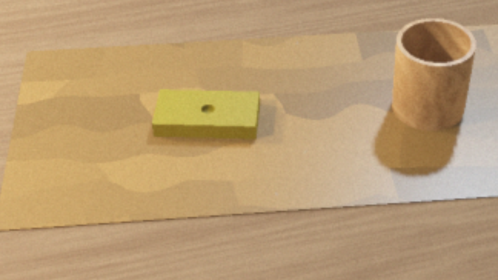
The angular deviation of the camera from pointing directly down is 48°.
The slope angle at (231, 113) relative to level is 0°.
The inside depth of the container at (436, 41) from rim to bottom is 74 millimetres.
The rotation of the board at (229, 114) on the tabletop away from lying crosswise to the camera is 5°.
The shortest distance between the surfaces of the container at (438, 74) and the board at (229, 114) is 127 millimetres.
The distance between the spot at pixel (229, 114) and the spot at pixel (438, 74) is 195 millimetres.
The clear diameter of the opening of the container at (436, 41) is 63 millimetres.
